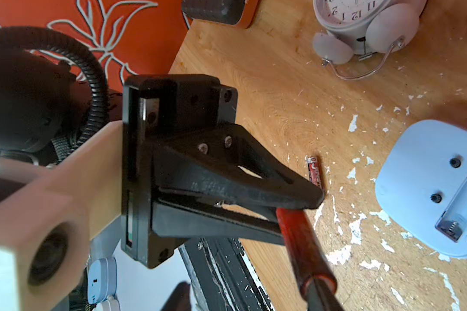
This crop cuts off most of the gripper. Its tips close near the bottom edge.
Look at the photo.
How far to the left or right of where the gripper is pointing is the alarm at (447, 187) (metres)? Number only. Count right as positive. 0.151
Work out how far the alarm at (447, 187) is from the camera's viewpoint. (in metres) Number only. 0.226
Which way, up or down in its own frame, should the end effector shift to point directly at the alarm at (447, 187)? down
